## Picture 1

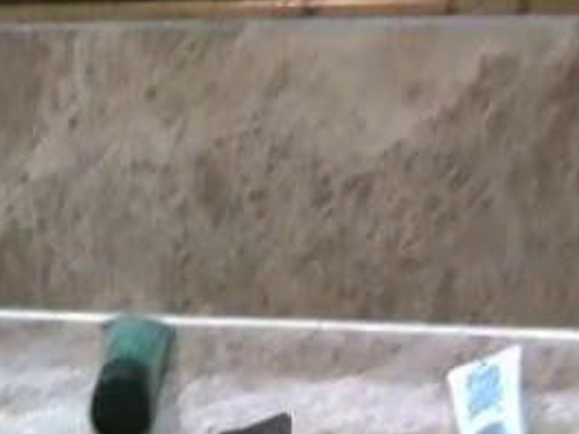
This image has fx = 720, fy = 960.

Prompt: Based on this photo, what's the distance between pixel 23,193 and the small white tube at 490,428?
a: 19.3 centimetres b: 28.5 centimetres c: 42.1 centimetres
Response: b

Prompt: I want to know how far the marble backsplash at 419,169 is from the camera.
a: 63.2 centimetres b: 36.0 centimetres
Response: b

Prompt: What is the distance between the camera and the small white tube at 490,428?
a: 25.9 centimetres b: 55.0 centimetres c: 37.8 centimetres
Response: a

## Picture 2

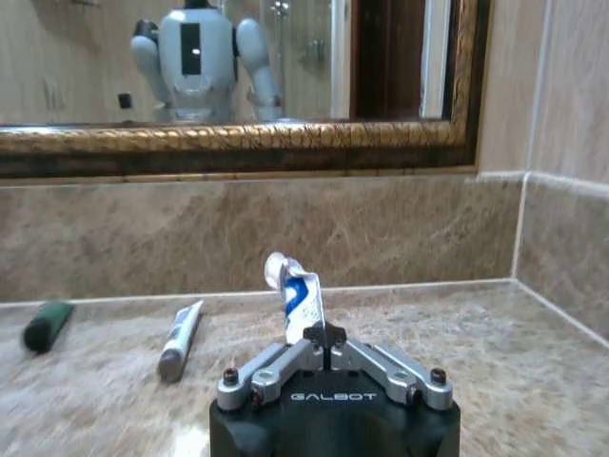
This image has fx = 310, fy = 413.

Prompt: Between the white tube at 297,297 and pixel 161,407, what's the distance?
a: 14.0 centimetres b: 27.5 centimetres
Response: a

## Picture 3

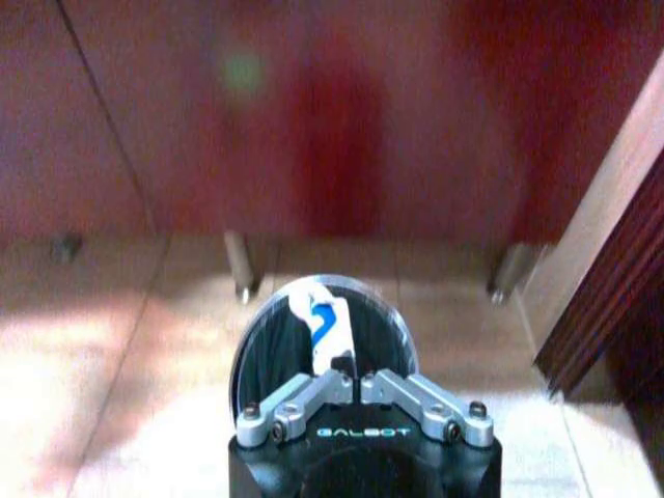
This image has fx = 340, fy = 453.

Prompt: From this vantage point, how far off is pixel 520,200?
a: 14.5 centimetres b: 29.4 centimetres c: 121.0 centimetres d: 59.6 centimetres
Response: d

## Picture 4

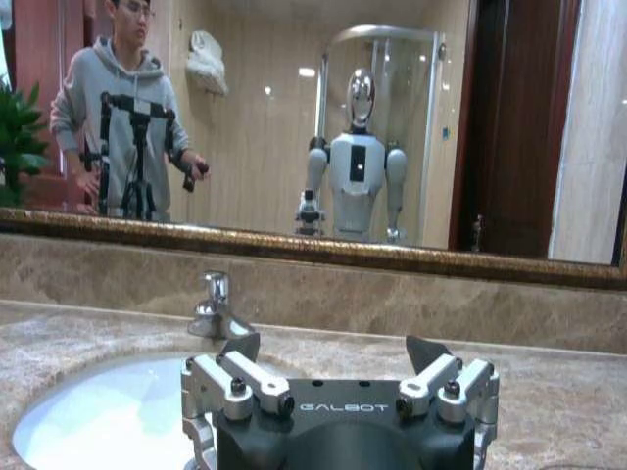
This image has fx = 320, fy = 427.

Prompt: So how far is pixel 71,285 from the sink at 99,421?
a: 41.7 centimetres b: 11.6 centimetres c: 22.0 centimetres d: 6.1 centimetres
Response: c

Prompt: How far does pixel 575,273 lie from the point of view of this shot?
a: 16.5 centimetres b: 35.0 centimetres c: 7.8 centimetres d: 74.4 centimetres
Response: b

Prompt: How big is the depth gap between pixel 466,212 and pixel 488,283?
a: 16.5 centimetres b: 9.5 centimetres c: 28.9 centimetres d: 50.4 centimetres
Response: d

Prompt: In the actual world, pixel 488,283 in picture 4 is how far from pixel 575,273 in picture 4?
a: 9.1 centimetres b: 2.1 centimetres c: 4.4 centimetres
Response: a

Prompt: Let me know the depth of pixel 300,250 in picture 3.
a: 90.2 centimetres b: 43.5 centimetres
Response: a

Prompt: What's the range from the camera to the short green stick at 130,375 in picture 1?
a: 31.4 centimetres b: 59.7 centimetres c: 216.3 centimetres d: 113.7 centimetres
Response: a

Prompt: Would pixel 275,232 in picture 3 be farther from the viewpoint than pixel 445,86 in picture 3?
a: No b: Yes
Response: b

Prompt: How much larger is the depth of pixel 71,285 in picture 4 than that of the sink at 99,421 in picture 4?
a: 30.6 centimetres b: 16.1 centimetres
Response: b

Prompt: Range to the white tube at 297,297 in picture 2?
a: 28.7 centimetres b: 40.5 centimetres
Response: a

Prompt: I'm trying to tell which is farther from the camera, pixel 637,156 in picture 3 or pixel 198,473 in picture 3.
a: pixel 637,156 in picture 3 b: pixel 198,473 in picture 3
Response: b

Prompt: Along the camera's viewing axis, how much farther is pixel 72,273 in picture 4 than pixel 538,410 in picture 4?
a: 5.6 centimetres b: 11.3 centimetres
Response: b

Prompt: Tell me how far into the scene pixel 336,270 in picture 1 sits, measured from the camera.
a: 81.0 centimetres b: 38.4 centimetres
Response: b

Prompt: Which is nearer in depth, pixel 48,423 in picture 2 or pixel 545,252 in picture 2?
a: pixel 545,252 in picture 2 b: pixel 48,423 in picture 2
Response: b

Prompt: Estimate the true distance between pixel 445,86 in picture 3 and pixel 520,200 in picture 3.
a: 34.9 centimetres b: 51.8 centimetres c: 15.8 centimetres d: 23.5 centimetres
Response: d

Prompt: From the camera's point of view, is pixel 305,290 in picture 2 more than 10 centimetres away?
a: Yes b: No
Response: a

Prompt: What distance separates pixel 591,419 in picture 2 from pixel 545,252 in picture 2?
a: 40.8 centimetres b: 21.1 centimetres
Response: b

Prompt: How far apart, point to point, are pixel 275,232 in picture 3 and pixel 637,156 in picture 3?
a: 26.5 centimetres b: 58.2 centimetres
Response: b

